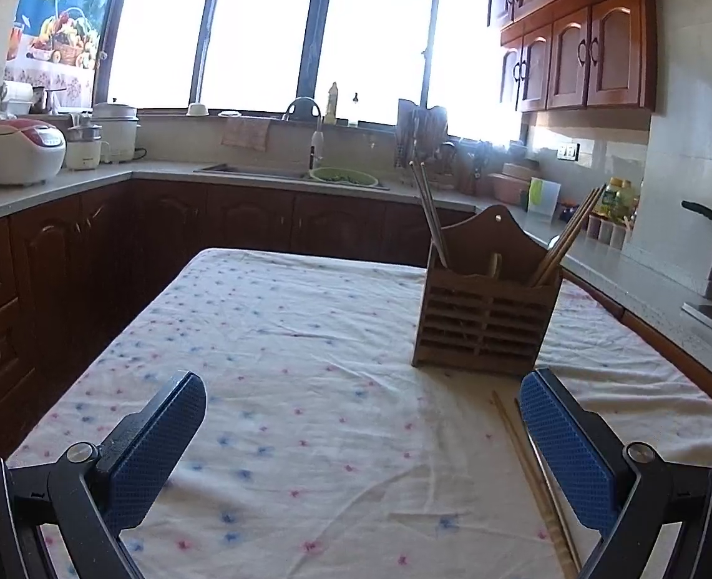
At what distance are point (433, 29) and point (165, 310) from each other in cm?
216.7

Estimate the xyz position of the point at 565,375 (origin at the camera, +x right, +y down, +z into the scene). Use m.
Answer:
(0.263, 0.112, 0.428)

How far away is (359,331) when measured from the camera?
0.49 metres

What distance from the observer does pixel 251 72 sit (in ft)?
6.22

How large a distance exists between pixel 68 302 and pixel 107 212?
1.266 feet

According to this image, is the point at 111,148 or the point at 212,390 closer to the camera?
the point at 212,390

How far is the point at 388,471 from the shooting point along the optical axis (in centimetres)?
27.3

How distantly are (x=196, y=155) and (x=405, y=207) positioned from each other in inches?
46.47

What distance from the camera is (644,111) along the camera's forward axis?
2.752 feet

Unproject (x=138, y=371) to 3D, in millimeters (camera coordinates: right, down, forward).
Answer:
(-214, 84, 331)

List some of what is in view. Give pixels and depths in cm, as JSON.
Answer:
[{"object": "slatted wooden utensil holder", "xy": [480, 320], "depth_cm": 39.7}, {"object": "cloth-covered table", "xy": [284, 363], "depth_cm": 39.4}]

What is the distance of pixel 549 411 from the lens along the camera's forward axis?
0.09 meters

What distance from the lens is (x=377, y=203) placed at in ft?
4.80

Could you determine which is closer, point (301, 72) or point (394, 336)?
point (394, 336)

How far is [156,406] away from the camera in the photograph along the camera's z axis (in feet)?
0.28

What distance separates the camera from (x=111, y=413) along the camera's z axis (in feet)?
0.88

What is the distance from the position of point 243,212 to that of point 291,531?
54.05 inches

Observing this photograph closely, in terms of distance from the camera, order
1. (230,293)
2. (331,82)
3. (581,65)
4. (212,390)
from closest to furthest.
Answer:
(212,390) < (230,293) < (581,65) < (331,82)
